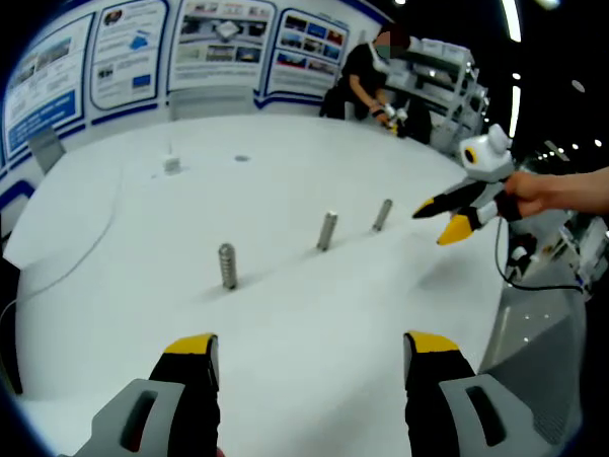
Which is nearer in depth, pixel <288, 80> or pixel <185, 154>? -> Pixel <185, 154>
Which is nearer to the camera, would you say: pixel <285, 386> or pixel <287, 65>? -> Pixel <285, 386>
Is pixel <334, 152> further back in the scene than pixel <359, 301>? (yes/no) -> Yes
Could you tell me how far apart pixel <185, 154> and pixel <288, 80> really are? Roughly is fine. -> 2093 mm
